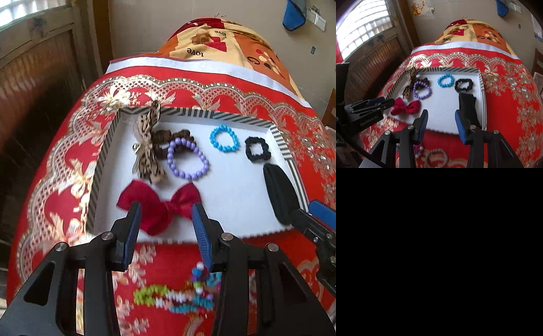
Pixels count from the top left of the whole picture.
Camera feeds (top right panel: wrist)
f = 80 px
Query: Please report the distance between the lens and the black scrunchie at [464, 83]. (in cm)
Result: 27.4
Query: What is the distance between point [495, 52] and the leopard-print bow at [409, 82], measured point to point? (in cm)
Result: 44.1
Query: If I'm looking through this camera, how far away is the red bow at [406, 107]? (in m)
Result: 0.230
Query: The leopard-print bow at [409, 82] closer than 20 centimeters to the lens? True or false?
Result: false
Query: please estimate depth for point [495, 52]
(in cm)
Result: 30.1
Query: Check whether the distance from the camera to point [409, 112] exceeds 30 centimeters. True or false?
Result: false
